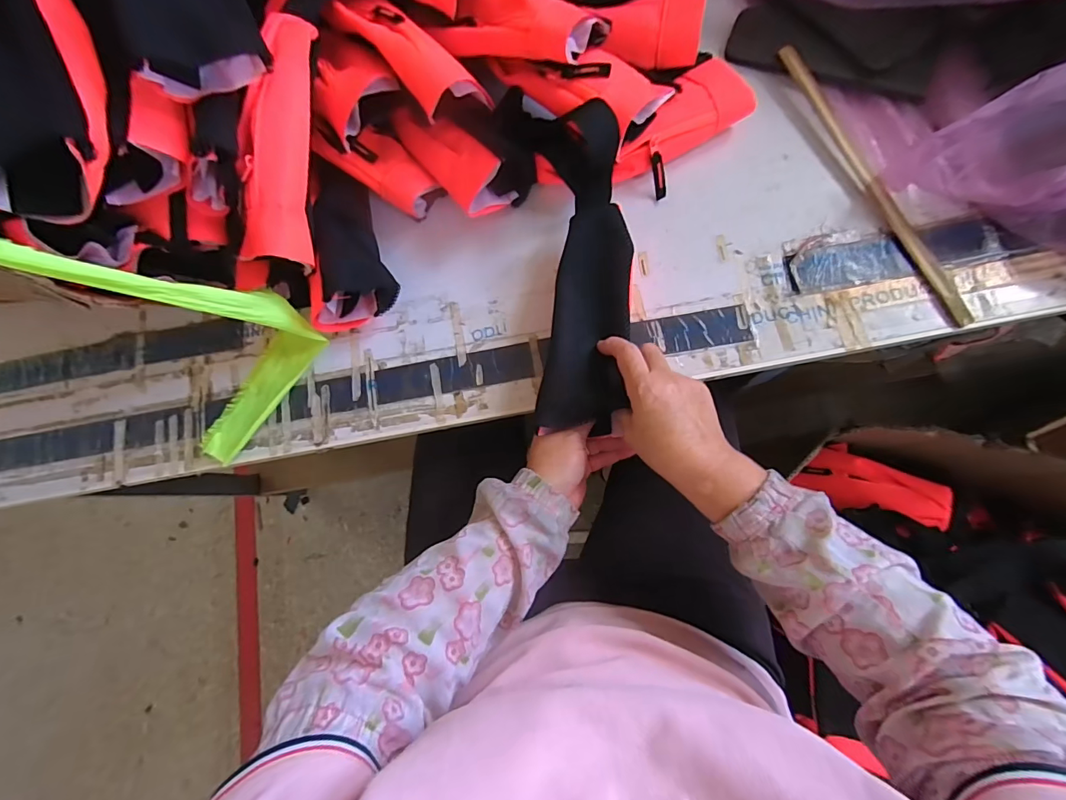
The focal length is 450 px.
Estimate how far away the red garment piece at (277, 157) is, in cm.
42.3
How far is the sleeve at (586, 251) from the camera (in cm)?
42.9
